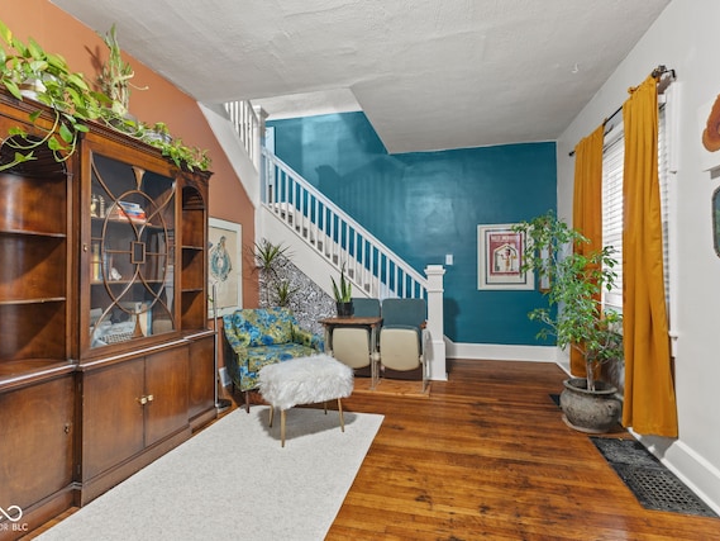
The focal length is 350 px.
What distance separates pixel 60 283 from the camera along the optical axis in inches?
76.1

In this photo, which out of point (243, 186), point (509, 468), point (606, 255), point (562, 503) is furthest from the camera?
point (243, 186)

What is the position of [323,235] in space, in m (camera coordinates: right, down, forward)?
(-0.48, -0.47, 4.76)

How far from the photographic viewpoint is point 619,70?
276 centimetres

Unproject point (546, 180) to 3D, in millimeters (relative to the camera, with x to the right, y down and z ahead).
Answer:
(2497, -1203, 4642)

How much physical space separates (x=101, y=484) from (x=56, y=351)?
2.45 ft

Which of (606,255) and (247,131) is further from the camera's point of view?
(247,131)

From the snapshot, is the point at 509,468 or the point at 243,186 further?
the point at 243,186

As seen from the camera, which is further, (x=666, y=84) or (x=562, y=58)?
(x=562, y=58)

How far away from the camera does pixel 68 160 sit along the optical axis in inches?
74.7

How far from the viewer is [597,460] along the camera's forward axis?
2168 mm

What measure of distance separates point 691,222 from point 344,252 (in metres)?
3.50

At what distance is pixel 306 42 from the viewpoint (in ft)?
8.35

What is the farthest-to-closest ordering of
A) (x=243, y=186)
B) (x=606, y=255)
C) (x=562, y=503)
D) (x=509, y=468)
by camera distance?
(x=243, y=186) → (x=606, y=255) → (x=509, y=468) → (x=562, y=503)

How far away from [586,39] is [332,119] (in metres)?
3.57

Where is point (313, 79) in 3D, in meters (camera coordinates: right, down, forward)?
(-0.40, -1.65, 3.08)

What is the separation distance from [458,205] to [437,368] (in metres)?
2.30

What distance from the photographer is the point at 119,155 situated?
211 centimetres

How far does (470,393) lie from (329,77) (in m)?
3.18

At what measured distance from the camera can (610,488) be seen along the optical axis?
189cm

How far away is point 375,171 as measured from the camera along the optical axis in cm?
521

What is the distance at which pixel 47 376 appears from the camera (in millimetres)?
1754

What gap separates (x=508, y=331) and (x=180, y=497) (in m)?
4.12
